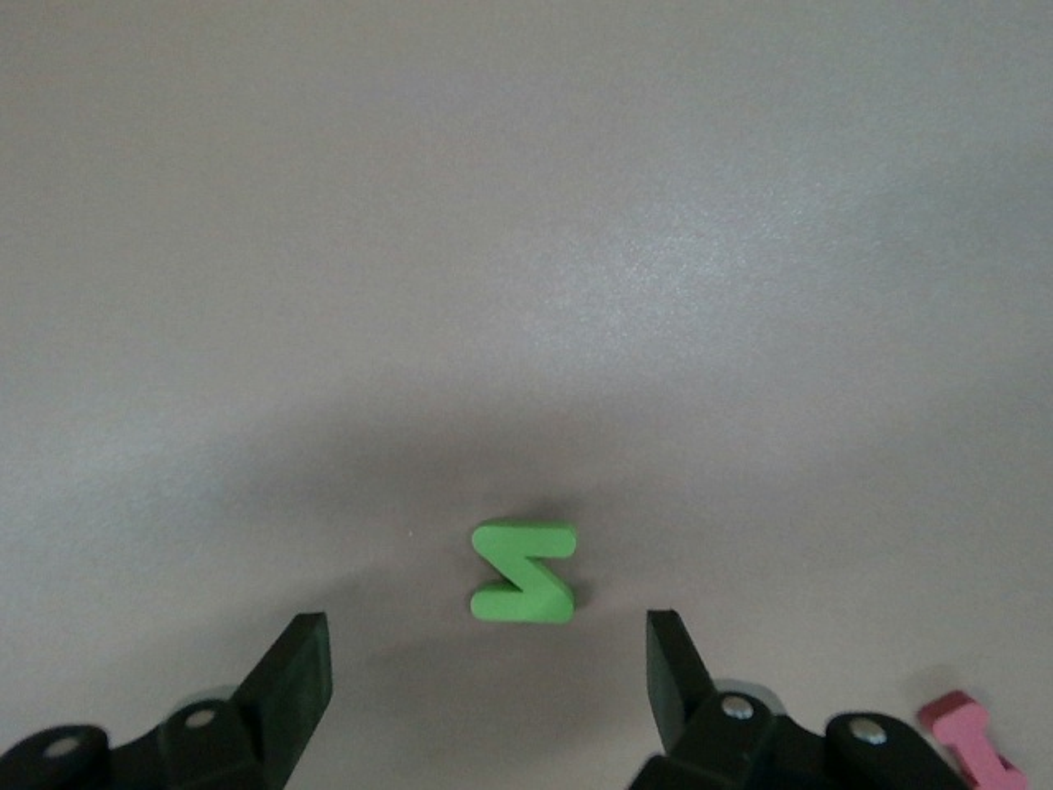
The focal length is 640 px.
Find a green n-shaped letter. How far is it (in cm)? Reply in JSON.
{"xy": [532, 593], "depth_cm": 19.6}
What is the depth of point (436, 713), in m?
0.20
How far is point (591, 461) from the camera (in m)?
0.20
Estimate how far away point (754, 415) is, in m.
0.20
